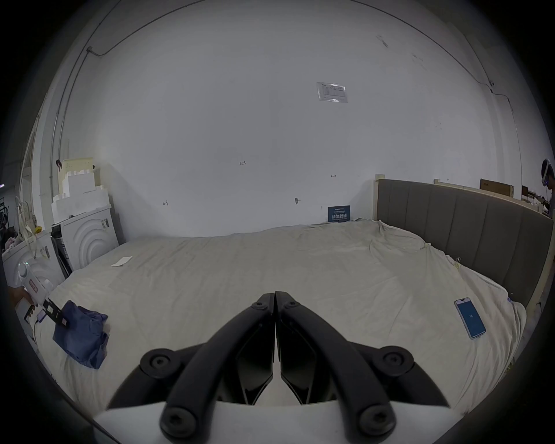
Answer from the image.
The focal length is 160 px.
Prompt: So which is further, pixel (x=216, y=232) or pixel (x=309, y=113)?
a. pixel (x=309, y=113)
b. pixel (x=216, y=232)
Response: b.

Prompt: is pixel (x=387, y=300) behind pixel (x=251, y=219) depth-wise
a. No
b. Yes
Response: a.

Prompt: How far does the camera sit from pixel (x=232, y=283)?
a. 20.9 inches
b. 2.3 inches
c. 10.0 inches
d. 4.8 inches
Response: a.

